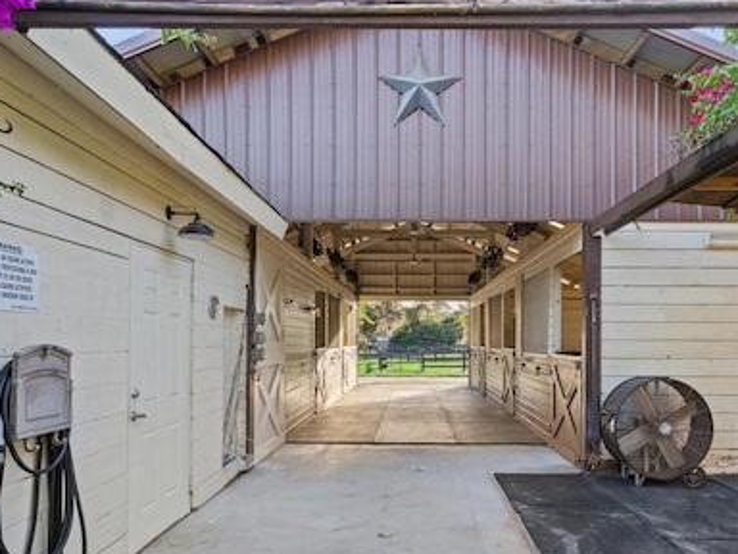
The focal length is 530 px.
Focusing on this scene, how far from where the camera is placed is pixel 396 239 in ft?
38.4

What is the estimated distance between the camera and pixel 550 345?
22.2ft

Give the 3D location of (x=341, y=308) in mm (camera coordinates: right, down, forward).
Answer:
(-601, 801, 12567)

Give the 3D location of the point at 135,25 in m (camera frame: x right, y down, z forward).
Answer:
(-0.80, -0.86, 2.00)

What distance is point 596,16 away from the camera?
1892 mm

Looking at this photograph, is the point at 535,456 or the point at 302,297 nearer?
the point at 535,456

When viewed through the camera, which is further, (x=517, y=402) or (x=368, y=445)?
(x=517, y=402)

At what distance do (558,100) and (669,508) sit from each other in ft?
13.4

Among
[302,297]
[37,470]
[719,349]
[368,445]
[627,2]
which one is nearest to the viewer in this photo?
[627,2]

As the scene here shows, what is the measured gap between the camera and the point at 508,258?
9404mm

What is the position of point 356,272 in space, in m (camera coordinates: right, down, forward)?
(-0.25, -0.06, 13.51)

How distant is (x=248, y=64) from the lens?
5893 millimetres

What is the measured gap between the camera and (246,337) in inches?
218

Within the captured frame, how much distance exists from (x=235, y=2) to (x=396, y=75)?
4.05 m

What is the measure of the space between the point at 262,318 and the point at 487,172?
9.28 feet

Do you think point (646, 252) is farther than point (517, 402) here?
No

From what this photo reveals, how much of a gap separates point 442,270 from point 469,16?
1245 centimetres

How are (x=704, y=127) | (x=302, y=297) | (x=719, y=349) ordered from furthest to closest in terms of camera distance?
(x=302, y=297) → (x=719, y=349) → (x=704, y=127)

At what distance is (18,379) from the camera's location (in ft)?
7.41

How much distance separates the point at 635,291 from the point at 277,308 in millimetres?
4144

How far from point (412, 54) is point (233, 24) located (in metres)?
4.17

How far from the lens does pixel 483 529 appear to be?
354 cm

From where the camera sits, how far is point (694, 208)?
213 inches
